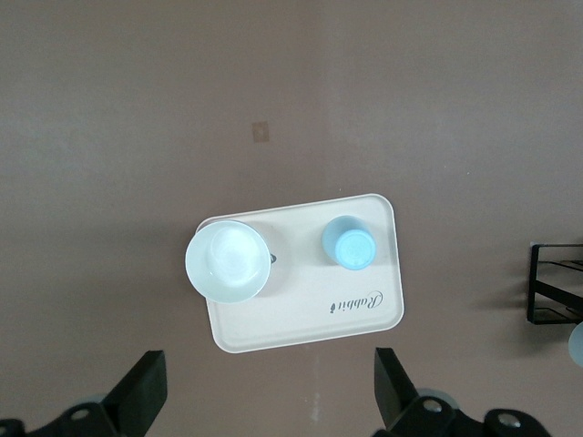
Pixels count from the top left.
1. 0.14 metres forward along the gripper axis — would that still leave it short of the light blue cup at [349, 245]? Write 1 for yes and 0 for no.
1
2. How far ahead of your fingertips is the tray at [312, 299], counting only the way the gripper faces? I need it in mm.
388 millimetres.
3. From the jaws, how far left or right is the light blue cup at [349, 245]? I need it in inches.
Right: 3.2 inches.
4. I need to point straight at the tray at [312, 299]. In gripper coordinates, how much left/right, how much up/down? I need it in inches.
Right: 1.5 inches, down: 3.7 inches.
